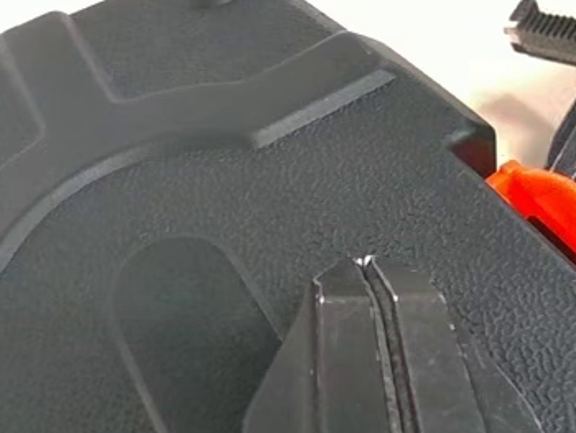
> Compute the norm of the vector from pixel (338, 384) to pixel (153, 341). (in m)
I'd say 0.060 m.
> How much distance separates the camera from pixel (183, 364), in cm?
Approximately 11.3 cm.
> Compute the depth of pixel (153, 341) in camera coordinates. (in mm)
It's 117 mm away.
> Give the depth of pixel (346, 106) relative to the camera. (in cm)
That's 14.8 cm.
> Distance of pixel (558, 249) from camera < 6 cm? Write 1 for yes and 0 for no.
0
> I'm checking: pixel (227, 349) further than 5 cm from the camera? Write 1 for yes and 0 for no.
1
